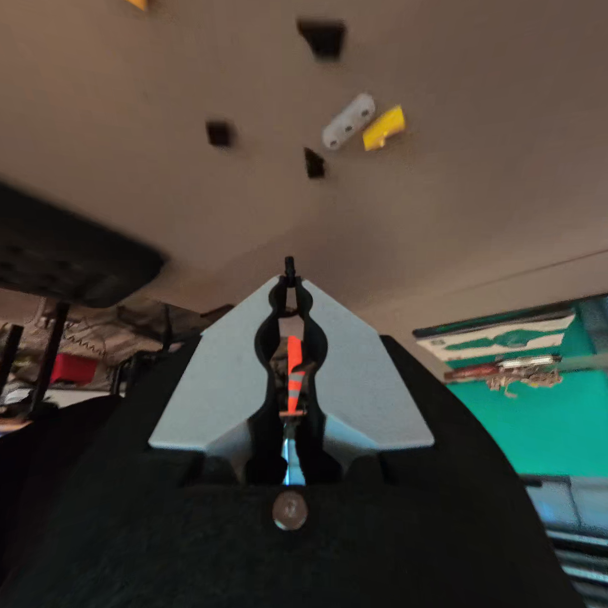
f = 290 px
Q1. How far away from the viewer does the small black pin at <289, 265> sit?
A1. Its depth is about 6.0 inches.

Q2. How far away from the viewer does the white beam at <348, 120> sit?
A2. Its depth is about 4.7 inches.

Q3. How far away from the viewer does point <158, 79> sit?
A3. Its depth is about 4.1 inches.

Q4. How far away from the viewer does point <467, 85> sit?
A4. Its depth is about 4.4 inches.

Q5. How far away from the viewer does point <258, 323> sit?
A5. Its depth is about 4.0 inches.

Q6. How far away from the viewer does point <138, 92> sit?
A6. Its depth is about 4.2 inches.

